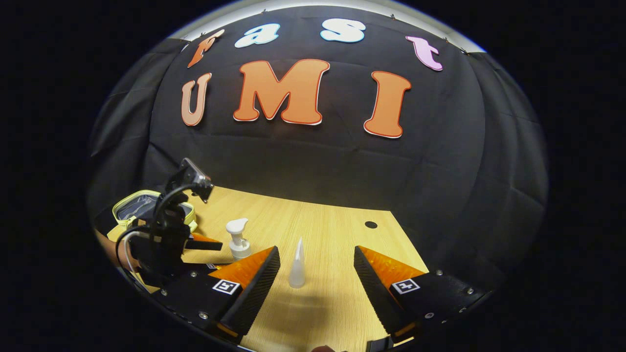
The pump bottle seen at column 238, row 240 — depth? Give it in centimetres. 25.2 cm.
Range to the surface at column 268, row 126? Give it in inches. 21.7 in.
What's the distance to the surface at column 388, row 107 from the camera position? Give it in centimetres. 47.5 cm.
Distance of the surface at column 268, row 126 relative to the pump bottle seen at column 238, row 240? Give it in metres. 0.471 m.
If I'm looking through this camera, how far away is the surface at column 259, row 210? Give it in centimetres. 60.0 cm.
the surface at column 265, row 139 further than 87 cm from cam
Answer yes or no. No.
